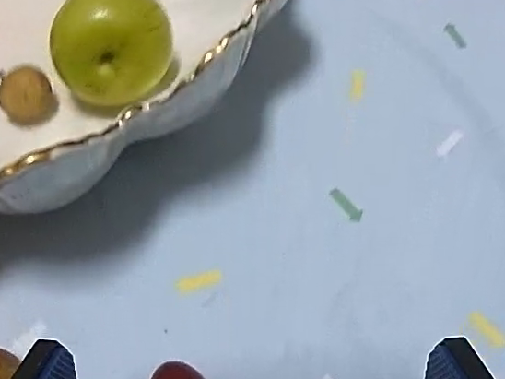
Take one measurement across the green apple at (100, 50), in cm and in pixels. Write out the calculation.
Actual span ≈ 4.5 cm
Edges: (62, 80), (160, 6)
Span in the image = √((160 - 62)² + (80 - 6)²) = 123 px
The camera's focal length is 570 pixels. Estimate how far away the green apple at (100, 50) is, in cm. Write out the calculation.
Depth = focal length × actual span / span in the image = 570 × 4.5 / 123 = 20.9 cm
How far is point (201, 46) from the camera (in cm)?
22.9
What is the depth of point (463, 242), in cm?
19.2
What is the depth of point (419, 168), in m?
0.211
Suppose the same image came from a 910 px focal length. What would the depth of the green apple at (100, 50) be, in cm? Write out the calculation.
Depth = focal length × actual span / span in the image = 910 × 4.5 / 123 = 33.3 cm
